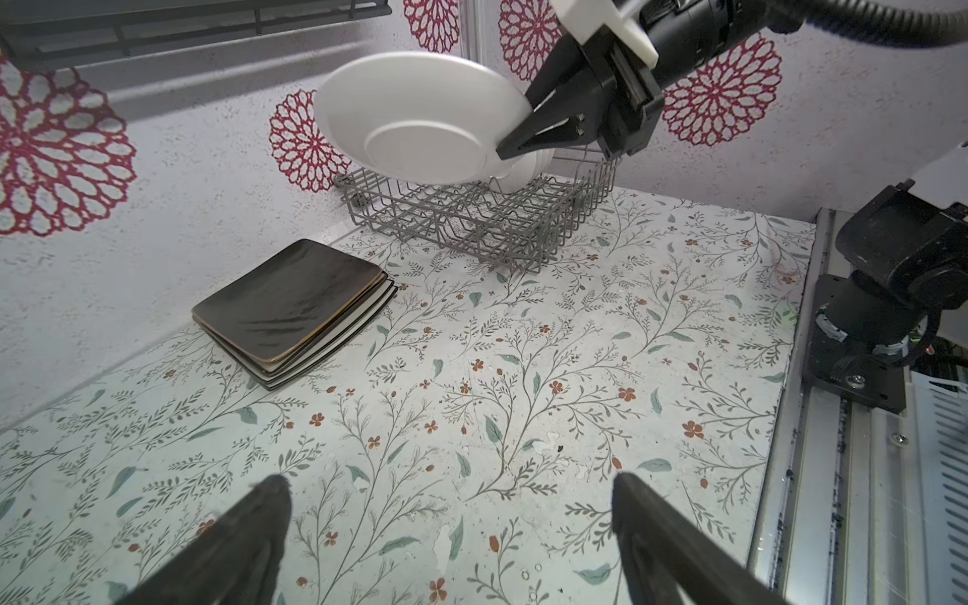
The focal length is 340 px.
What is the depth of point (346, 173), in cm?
73.4
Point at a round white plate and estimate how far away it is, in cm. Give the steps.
Location: (418, 114)
Edge pixels: (319, 87), (502, 138)
Span in the image = sqrt((502 - 319)**2 + (138 - 87)**2) = 190 px
Actual span ~ 13.1 cm
Distance from the camera = focal length * actual span / span in the image = 340 * 13.1 / 190 = 23.4 cm
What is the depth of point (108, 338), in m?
0.52
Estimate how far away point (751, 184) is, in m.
0.63
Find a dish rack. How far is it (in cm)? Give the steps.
Location: (431, 213)
Edge pixels: (370, 228), (597, 205)
Span in the image = sqrt((597 - 370)**2 + (228 - 205)**2) = 228 px
Actual span ~ 46.5 cm
Distance from the camera = focal length * actual span / span in the image = 340 * 46.5 / 228 = 69.3 cm
